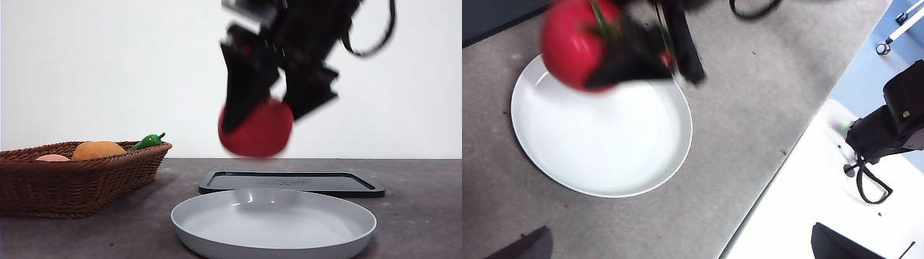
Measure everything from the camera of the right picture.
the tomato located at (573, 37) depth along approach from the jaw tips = 16.7 cm.
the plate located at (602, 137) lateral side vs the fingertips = Left.
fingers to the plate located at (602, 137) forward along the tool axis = 24.5 cm.
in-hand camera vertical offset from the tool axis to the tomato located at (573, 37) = 5.8 cm up.
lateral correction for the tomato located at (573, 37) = Left.
